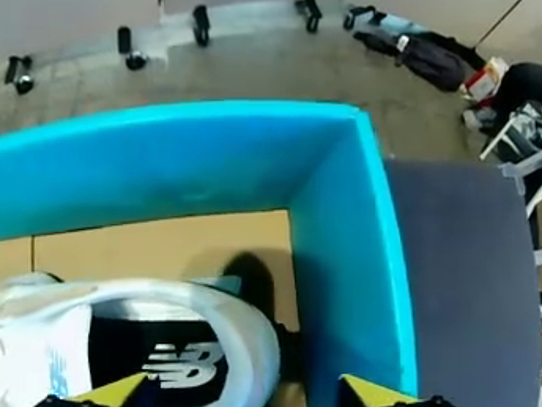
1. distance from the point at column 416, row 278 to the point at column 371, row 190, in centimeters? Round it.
19
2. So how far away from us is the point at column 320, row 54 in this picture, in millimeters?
1363
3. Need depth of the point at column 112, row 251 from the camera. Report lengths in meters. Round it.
0.23
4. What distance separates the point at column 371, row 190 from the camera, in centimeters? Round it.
13
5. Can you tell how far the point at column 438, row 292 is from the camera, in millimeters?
278
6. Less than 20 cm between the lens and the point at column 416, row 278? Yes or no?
no
